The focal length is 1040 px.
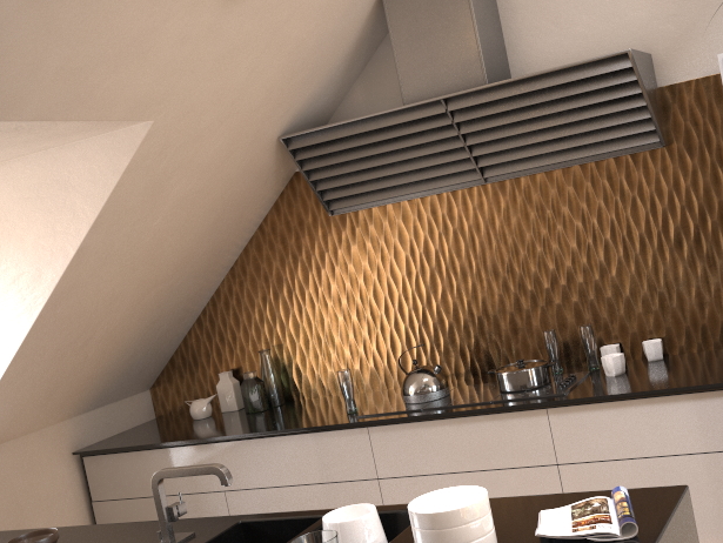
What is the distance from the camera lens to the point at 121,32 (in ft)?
10.3

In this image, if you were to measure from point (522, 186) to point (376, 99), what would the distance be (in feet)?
2.55

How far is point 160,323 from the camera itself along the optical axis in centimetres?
493

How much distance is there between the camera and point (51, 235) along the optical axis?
3.92 m

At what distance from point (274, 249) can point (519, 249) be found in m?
1.22

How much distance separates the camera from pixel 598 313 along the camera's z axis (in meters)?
4.29

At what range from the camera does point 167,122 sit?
3.71 metres

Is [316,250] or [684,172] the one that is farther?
[316,250]

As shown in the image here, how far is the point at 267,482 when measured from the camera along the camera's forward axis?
4429 mm

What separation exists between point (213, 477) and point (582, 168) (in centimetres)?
206

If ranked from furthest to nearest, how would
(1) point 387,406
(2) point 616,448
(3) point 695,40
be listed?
(1) point 387,406 > (3) point 695,40 > (2) point 616,448

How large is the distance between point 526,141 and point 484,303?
0.76 metres

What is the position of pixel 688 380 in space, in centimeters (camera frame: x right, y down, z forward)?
(116, 39, 364)

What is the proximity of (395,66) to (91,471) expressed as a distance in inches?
91.2

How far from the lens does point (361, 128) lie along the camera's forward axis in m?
4.31

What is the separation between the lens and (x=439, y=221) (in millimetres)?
4564

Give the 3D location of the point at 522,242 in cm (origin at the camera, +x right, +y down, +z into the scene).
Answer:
(69, -12, 440)

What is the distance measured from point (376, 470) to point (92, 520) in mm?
1563

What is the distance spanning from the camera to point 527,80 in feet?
13.0

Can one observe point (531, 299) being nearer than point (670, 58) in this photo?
No

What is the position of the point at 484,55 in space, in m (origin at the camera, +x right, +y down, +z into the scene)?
(0.49, -0.85, 4.08)

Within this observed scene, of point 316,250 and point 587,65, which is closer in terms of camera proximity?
point 587,65

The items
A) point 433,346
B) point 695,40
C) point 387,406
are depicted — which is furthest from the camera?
point 433,346
